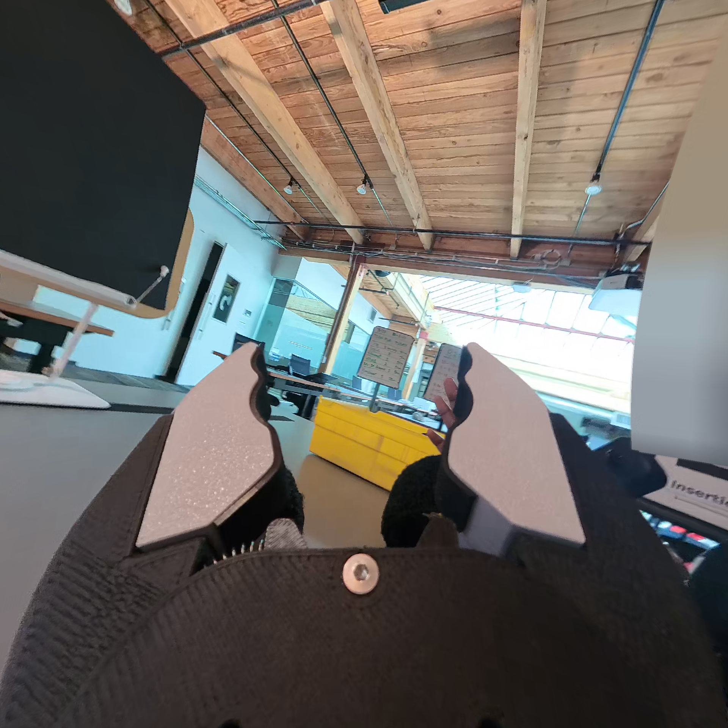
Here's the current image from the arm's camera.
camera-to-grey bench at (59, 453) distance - 0.28 m
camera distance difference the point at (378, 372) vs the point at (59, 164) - 1.35 m
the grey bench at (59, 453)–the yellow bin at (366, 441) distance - 0.37 m
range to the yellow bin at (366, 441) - 0.51 m
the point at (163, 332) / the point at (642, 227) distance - 6.19 m
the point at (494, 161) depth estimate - 3.14 m
